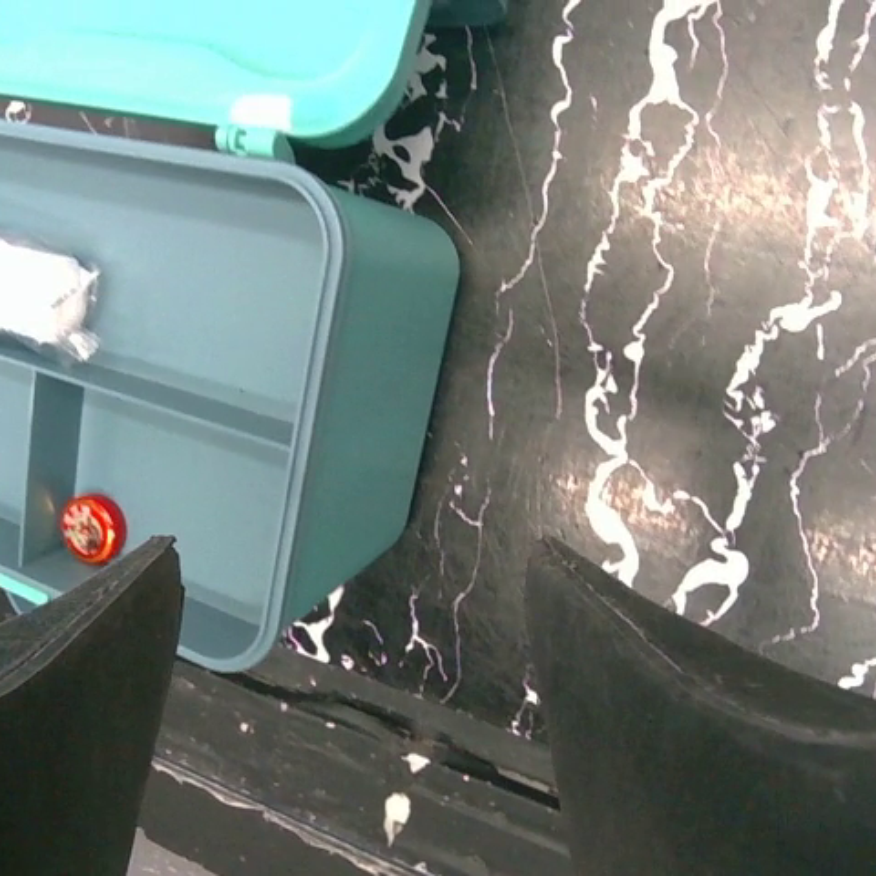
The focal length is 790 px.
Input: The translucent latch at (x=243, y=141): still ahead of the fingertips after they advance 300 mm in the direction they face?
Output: nope
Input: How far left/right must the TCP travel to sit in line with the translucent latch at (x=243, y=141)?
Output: left 29 mm
